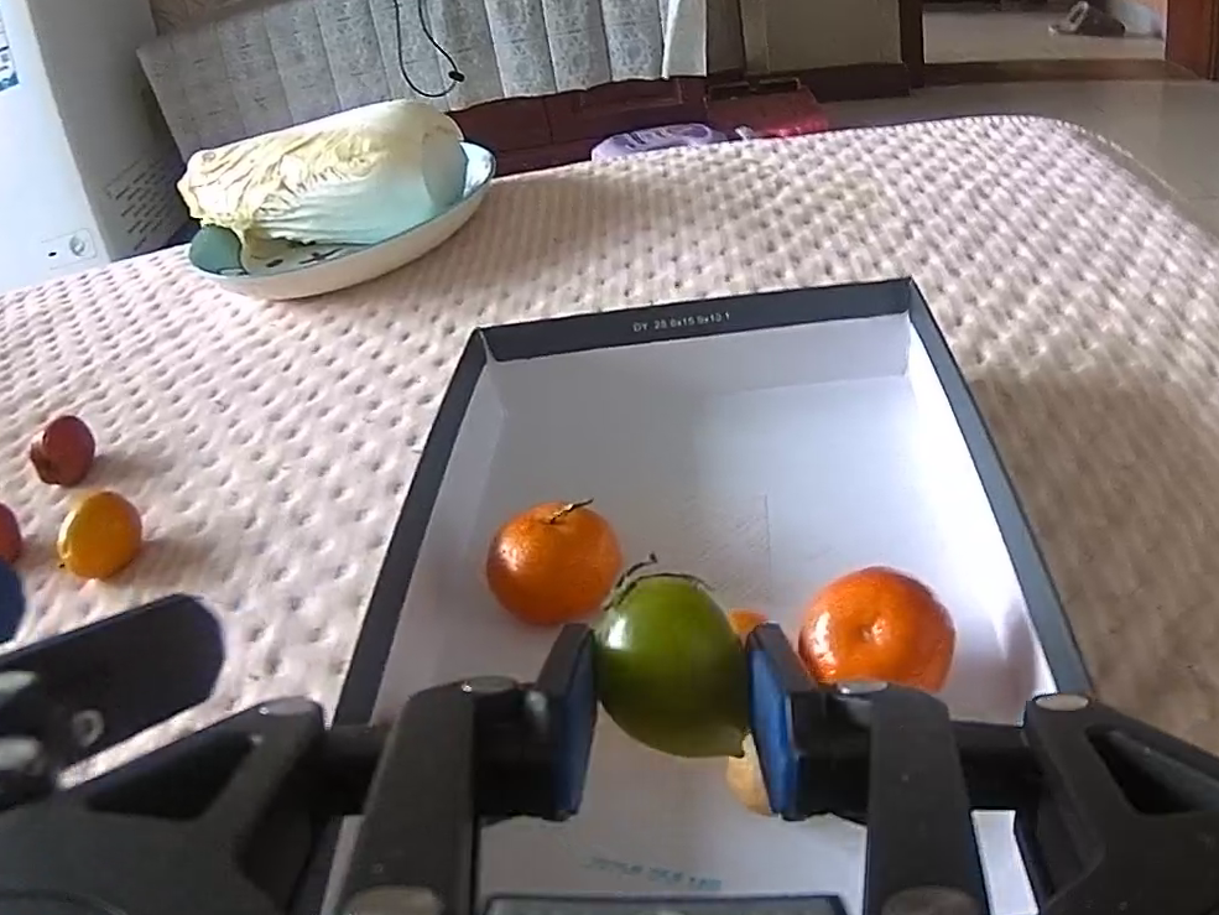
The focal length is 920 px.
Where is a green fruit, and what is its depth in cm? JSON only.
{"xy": [666, 646], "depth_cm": 13.2}
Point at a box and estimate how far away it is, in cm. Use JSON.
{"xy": [770, 446], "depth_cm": 33.1}
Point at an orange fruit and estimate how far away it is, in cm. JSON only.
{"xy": [873, 624], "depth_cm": 21.3}
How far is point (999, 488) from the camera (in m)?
0.24
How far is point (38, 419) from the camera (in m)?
0.44
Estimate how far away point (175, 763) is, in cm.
7.2
